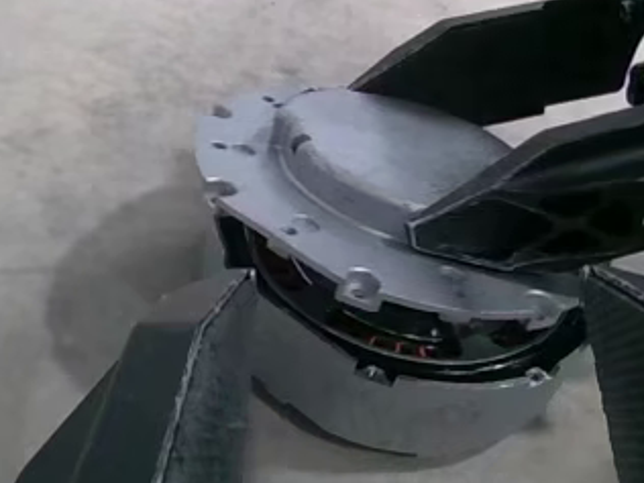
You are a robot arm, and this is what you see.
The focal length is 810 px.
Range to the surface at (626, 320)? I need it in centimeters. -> 10 centimeters
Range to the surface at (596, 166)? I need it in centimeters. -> 13 centimeters
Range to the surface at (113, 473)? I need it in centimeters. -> 7 centimeters
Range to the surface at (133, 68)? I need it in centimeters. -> 24 centimeters
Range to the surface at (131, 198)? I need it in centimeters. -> 20 centimeters
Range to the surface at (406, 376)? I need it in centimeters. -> 14 centimeters
